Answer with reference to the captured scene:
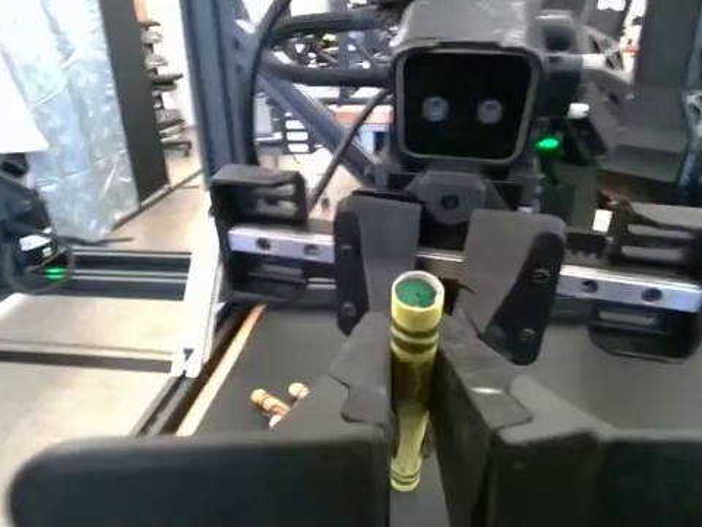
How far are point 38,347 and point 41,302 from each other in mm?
407

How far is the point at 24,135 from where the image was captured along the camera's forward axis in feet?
7.222

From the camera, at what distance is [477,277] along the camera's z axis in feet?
0.474

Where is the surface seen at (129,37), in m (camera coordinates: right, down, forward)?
(-1.360, -1.388, 2.929)

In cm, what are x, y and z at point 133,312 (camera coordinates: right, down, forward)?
(-91.2, 20.6, 202.0)

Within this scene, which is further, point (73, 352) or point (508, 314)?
point (73, 352)

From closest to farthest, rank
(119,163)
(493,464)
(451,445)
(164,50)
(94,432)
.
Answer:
(493,464) < (451,445) < (94,432) < (119,163) < (164,50)

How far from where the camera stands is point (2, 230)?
45.1 cm

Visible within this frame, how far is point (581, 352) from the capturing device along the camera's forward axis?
0.359m

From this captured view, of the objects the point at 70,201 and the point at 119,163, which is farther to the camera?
the point at 119,163

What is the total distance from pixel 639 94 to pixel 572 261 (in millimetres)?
258

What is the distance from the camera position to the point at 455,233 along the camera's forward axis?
16.8 centimetres

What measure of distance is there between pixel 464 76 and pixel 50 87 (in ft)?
9.004

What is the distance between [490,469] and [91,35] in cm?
314.0

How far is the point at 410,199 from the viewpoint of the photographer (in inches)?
6.58

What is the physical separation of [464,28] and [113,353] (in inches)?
74.15

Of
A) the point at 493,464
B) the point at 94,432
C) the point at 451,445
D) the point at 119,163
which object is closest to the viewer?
the point at 493,464

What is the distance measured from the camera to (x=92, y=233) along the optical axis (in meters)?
2.587

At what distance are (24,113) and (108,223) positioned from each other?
0.725 metres

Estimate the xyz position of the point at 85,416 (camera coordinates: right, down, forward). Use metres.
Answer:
(-0.801, 0.461, 1.450)

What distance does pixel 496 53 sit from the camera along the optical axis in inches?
5.69

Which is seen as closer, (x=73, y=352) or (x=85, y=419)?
(x=85, y=419)

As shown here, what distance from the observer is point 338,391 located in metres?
0.073
